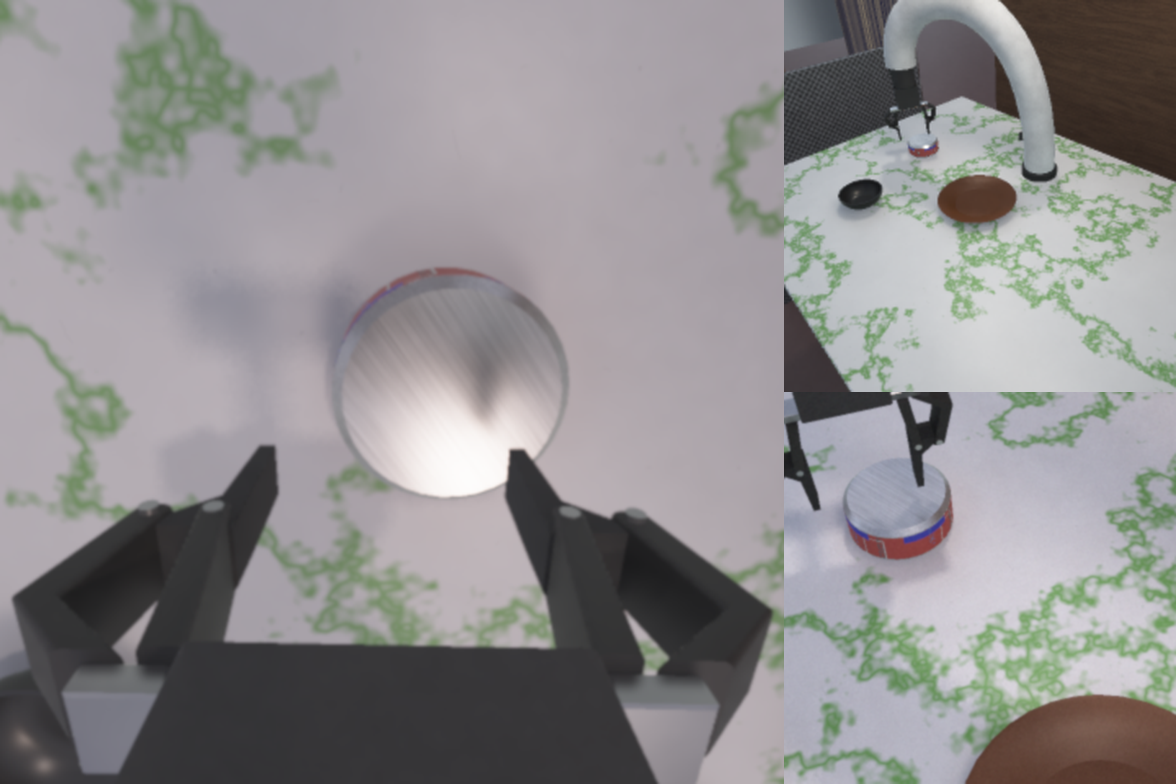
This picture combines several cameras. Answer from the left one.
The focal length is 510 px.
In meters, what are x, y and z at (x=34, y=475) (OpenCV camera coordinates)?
(-0.159, 0.038, 0.224)

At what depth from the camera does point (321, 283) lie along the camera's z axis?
199mm

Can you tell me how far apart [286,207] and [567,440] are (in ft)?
0.494

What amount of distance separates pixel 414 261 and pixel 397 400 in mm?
57

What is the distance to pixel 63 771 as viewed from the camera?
0.884 feet

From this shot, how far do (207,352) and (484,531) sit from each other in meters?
0.147

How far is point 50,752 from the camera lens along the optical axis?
0.885ft

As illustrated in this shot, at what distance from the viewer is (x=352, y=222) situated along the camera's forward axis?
0.629 ft

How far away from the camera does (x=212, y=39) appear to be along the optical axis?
6.76 inches

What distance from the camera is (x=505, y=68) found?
0.577 feet

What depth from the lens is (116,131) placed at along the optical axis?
0.592 feet

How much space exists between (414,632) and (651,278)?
0.197 metres

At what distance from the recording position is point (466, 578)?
24.5cm

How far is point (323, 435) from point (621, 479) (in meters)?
0.135

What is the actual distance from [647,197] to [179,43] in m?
0.176

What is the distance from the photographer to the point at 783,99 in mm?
180

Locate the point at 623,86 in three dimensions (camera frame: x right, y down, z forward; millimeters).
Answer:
(81, -107, 178)

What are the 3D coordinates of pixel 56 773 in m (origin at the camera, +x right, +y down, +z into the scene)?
(-0.178, 0.203, 0.268)
